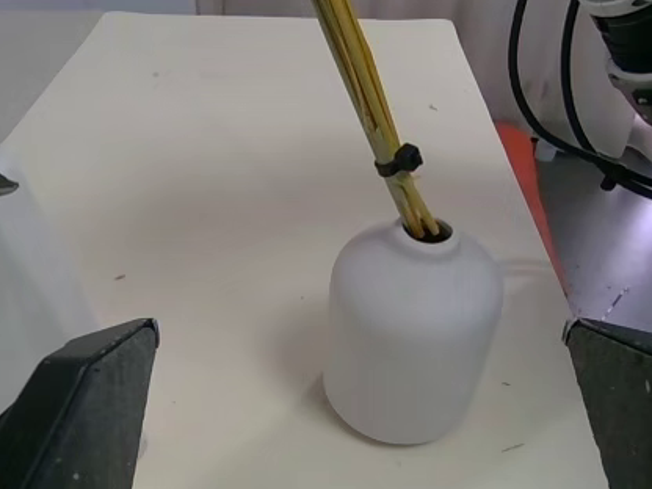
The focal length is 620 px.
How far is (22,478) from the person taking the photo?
0.189 feet

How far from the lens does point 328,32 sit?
177 millimetres

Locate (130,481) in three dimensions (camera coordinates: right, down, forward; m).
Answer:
(-0.028, 0.034, 0.085)

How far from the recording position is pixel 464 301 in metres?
0.227

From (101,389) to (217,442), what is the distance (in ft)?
0.657

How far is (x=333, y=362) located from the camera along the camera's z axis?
10.06 inches

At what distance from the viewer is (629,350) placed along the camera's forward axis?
0.282 ft

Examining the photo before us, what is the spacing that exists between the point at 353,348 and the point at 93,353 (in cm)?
17.0

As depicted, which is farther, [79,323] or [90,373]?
[79,323]

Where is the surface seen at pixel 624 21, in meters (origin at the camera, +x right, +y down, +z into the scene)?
(0.147, -0.110, 0.318)

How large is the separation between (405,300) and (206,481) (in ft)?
0.368

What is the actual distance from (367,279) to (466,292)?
36 mm

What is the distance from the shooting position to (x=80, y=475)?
0.067 m

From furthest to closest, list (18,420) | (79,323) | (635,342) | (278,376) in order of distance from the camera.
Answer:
(278,376) > (79,323) > (635,342) > (18,420)

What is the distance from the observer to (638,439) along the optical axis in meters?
0.082

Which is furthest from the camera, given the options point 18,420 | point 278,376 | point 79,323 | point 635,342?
point 278,376

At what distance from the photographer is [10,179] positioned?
183mm

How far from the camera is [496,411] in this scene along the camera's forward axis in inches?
10.82

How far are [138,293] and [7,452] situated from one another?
0.925ft

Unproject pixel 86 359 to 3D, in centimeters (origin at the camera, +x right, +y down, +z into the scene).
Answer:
(-3.0, 1.5, 7.6)

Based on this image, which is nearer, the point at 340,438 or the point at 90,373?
the point at 90,373

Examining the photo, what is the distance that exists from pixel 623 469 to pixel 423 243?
5.83 inches

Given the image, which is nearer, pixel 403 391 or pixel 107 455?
pixel 107 455
